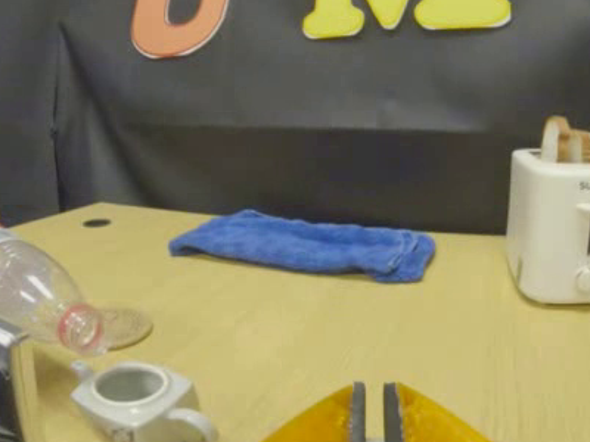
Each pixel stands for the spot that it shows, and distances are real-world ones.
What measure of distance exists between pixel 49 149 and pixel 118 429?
1196mm

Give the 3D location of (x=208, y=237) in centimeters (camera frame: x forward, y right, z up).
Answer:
(65.2, -11.7, -2.5)

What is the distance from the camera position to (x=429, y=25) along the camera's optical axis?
632 mm

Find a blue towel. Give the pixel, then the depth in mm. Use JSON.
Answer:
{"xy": [301, 242], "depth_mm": 635}

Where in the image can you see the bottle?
(21, 289)

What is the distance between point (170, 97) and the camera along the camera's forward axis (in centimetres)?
93.9

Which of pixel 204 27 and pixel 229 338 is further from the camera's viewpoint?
pixel 204 27

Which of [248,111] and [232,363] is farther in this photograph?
[248,111]

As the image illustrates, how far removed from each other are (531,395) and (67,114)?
1.228 metres

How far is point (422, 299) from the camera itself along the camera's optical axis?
1.551 ft

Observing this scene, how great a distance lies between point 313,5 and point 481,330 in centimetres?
65.0

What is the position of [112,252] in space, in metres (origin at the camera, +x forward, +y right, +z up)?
(0.681, -0.270, -0.052)

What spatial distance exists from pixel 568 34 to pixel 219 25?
63.0 centimetres

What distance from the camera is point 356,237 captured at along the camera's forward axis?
0.640 metres

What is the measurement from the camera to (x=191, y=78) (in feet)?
2.981

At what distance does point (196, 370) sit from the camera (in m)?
0.354

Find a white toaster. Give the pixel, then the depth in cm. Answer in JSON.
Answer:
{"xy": [573, 230], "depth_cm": 39.1}

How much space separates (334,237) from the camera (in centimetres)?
64.8

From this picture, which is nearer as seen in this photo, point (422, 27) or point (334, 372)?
point (334, 372)

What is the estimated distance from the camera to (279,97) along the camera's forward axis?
803mm
